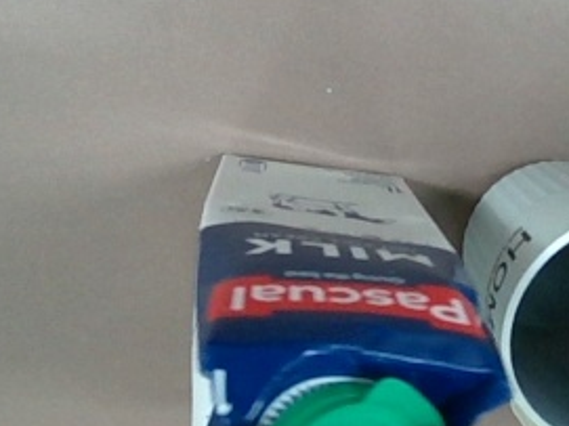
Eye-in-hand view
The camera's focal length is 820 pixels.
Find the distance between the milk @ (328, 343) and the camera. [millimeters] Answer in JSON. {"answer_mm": 150}
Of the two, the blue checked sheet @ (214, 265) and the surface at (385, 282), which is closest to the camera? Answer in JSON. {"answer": null}
